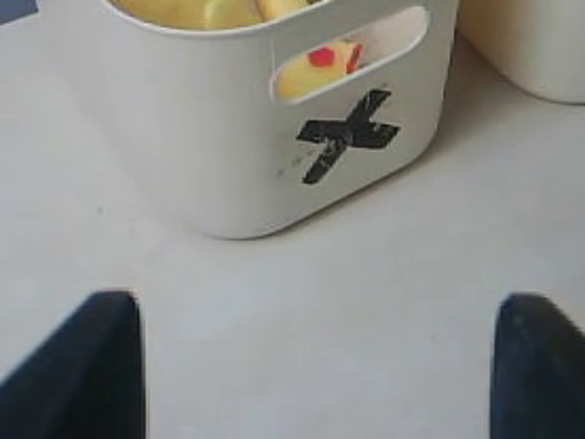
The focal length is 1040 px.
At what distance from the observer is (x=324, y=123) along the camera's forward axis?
1.537 ft

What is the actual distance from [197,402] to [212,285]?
2.40 inches

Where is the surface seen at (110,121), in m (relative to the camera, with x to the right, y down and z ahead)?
(-0.094, -0.051, 0.540)

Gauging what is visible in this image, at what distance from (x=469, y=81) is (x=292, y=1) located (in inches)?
4.69

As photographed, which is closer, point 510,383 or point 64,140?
point 510,383

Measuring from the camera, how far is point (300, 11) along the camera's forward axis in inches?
15.77

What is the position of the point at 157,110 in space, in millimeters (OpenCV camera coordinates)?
(-59, -47, 454)

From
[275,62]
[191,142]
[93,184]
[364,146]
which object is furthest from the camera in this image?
[93,184]

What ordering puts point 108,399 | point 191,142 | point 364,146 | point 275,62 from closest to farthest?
point 108,399, point 275,62, point 191,142, point 364,146

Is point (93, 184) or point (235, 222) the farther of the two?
point (93, 184)

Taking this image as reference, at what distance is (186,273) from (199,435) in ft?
0.279

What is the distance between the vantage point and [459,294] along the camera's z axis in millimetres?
495

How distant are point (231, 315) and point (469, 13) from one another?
22.4 cm

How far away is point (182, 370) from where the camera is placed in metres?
0.477

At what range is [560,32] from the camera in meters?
0.524

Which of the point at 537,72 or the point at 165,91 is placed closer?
the point at 165,91

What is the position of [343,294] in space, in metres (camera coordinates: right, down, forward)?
(0.024, 0.035, 0.498)

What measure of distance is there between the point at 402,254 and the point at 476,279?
0.037m

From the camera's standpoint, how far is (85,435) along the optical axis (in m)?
0.097

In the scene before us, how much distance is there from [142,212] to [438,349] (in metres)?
0.166

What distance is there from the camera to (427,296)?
49.6cm

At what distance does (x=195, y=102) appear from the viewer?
0.432 m

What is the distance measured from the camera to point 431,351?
47.6 cm
